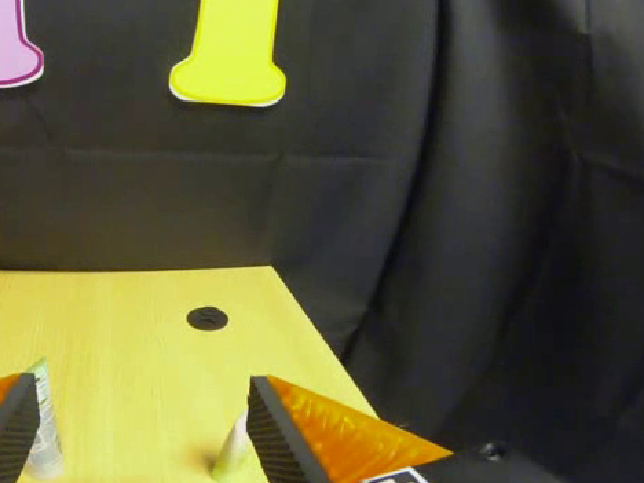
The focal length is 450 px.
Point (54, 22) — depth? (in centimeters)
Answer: 37.1
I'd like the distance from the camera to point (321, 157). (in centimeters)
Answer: 67.2
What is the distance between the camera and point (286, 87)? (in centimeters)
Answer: 58.0
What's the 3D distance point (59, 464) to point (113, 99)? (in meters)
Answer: 0.460
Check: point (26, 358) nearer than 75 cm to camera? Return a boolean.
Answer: True
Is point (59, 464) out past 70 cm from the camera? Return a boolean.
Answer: False
